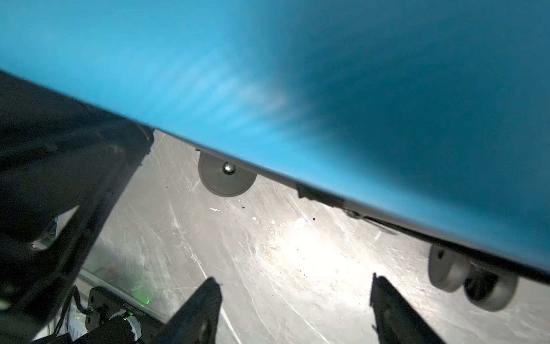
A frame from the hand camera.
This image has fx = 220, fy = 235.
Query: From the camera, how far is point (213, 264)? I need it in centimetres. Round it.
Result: 32
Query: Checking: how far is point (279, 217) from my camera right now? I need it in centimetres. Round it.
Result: 28
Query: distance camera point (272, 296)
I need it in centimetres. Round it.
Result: 29
